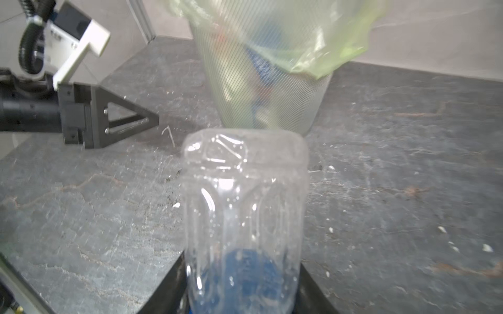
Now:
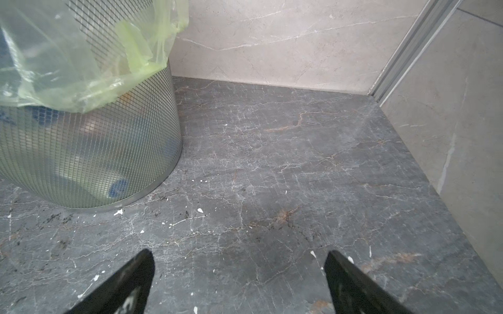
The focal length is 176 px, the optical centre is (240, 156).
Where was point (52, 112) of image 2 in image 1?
[292, 76]
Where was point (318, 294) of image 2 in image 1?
[443, 259]
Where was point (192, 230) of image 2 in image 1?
[326, 179]
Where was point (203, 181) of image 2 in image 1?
[333, 146]
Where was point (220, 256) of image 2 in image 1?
[350, 203]
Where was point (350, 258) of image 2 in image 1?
[486, 246]
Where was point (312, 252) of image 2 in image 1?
[441, 227]
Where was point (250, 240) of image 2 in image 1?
[376, 199]
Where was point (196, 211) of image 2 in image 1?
[328, 166]
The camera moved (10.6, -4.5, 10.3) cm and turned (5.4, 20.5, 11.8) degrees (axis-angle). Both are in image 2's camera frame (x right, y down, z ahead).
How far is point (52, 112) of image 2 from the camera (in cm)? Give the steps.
In image 1: (292, 76)
Lens distortion: small
Without the rotation = (292, 76) rotated by (-5.4, -20.5, -11.8) degrees = (213, 95)
Disparity in x = 213 − 52 = 161 px
Pixels from centre = 213 − 240 = -27 px
Depth = (focal length × move right − pixels from centre × move ahead) / disparity = (176 × 10.6 − (-27) × 10.3) / 161 = (1865.6 − (-278.1)) / 161 = 2143.7 / 161 = 13.3 cm
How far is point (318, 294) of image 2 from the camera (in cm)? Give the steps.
In image 1: (443, 259)
Lens distortion: small, but non-square pixels can throw off triangulation
Depth ≈ 20.3 cm
